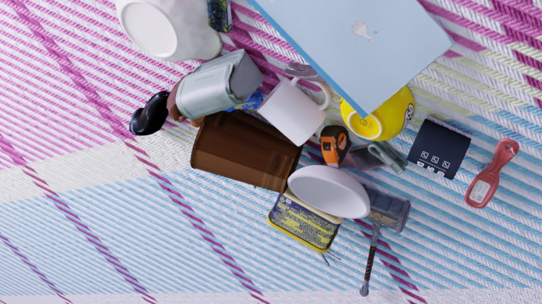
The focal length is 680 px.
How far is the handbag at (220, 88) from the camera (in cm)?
112.1
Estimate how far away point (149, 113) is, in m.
1.281
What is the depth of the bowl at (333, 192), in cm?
116.2
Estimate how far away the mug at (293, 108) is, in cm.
111.7
